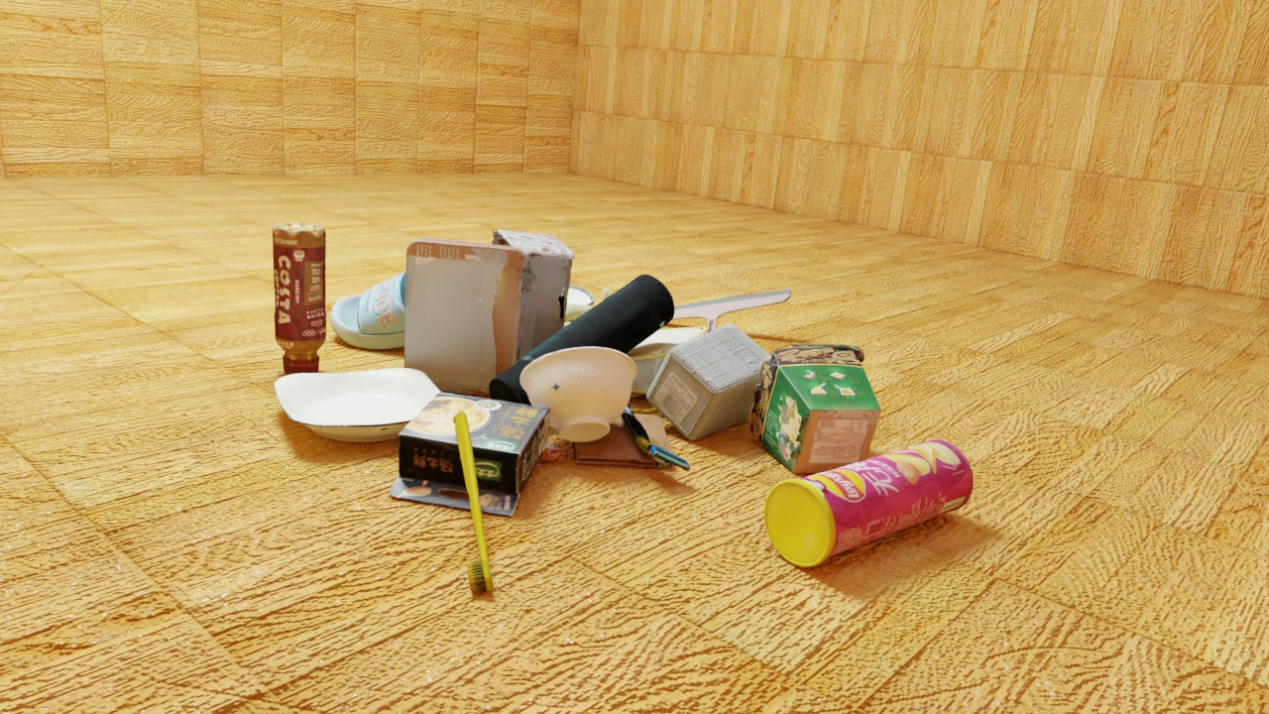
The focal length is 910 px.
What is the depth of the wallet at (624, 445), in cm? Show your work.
Edge pixels: (572, 447), (672, 447)
Actual size across the view ≈ 10.3 cm
Size in pixels = 672 − 572 = 100 px
Depth = focal length × actual size ÷ size in pixels = 910 × 10.3 ÷ 100 = 93.7 cm
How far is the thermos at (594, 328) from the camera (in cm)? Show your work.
Edge pixels: (495, 399), (664, 285)
Actual size across the view ≈ 23.4 cm
Size in pixels = √((664 − 495)² + (399 − 285)²) = 204 px
Depth = focal length × actual size ÷ size in pixels = 910 × 23.4 ÷ 204 = 104.4 cm
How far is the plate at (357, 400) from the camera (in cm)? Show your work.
Edge pixels: (277, 400), (439, 392)
Actual size across the view ≈ 16.8 cm
Size in pixels = √((439 − 277)² + (400 − 392)²) = 162 px
Depth = focal length × actual size ÷ size in pixels = 910 × 16.8 ÷ 162 = 94.4 cm
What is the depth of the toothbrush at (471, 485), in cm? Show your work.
Edge pixels: (456, 413), (482, 592)
Actual size across the view ≈ 14.4 cm
Size in pixels = √((482 − 456)² + (592 − 413)²) = 181 px
Depth = focal length × actual size ÷ size in pixels = 910 × 14.4 ÷ 181 = 72.4 cm
